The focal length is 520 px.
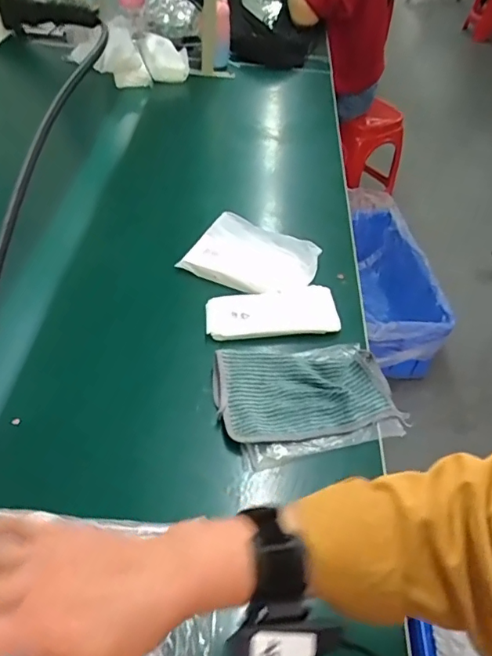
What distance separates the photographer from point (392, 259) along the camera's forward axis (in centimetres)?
194.1

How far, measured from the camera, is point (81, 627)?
28.1 centimetres

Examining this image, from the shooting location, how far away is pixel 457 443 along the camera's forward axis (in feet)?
4.70

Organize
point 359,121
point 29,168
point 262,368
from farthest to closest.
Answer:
point 359,121, point 262,368, point 29,168

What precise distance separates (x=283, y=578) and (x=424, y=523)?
3.74 inches

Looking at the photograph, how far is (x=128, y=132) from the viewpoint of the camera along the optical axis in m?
1.28

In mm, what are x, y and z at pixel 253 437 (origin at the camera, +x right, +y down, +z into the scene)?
(9, 129, 612)

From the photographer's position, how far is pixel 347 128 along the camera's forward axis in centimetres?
180.9

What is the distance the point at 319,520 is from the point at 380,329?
1.15m

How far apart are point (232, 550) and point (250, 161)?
1061mm

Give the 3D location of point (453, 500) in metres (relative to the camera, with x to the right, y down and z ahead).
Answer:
(0.130, 0.108, 0.328)

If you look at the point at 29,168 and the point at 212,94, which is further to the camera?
the point at 212,94

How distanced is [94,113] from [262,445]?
0.99m

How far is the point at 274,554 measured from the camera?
32.5 cm

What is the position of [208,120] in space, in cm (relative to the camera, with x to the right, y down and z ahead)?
(-9.5, -51.9, 128.5)

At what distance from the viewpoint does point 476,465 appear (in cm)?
34.3

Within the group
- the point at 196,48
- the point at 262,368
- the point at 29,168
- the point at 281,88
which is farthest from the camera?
the point at 196,48

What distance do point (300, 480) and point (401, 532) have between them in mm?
271

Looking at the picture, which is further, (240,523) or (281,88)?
(281,88)

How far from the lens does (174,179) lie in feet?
4.17

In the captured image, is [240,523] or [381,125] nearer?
[240,523]

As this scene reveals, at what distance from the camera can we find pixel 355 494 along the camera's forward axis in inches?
14.21

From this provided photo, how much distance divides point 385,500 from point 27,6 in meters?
0.35
